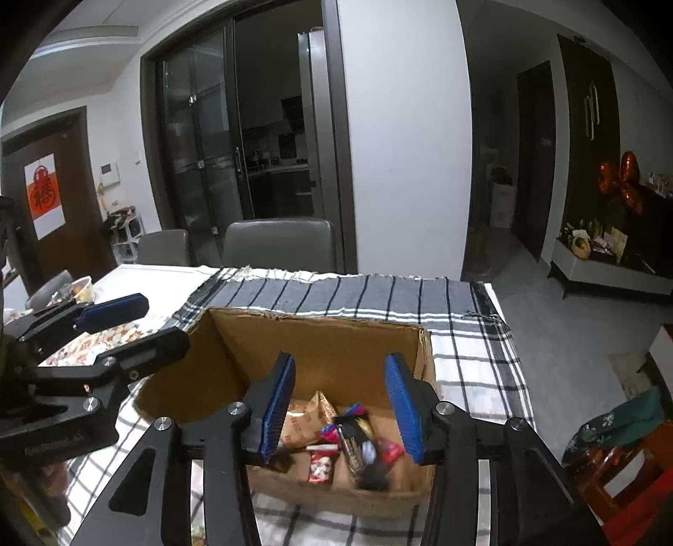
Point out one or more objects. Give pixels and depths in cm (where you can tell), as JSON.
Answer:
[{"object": "bowl", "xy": [80, 288]}, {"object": "beige packet", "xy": [307, 416], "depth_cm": 25.7}, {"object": "red packet", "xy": [322, 466], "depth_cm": 22.4}, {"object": "box", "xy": [320, 336], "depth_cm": 24.5}, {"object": "dark packet", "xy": [356, 441], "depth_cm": 23.2}]

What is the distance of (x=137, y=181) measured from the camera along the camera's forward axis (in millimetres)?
1498

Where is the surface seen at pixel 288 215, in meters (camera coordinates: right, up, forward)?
(-0.741, 1.042, 3.527)

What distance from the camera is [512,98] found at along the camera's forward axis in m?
1.98

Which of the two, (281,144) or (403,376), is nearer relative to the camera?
(403,376)

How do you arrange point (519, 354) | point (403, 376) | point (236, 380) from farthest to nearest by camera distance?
point (519, 354)
point (236, 380)
point (403, 376)

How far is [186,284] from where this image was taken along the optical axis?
0.65 meters

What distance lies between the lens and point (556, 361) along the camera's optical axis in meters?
1.08

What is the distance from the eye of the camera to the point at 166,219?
169.3 cm

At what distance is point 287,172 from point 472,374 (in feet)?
11.37

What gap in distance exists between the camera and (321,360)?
0.867 feet

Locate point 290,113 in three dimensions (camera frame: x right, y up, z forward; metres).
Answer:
(-0.689, 2.413, 2.923)

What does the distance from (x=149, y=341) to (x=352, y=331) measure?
6.74 inches

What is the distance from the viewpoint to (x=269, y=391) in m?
0.09

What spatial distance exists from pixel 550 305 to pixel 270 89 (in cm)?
406.8

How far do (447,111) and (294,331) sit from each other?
120.9 centimetres

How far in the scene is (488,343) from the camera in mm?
383

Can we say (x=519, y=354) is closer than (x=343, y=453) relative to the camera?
No
